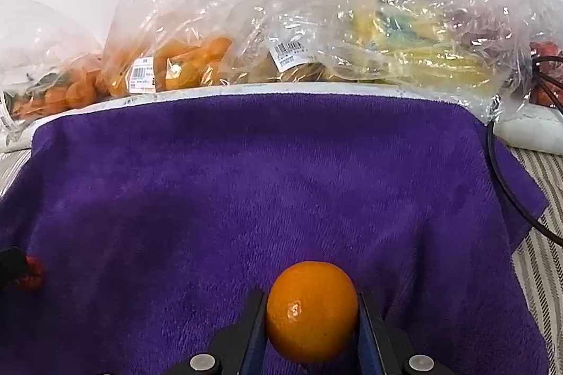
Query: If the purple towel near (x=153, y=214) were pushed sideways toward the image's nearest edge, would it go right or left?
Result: left
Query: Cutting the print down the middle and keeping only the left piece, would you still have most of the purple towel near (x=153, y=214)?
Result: yes
